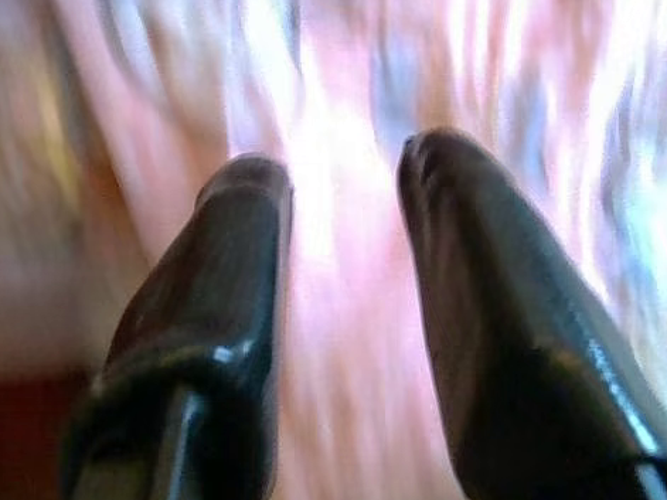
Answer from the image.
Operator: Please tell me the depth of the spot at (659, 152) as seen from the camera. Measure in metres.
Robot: 0.407m
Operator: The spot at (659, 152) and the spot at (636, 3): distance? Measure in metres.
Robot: 0.131m
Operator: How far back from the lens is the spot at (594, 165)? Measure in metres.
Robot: 0.389m
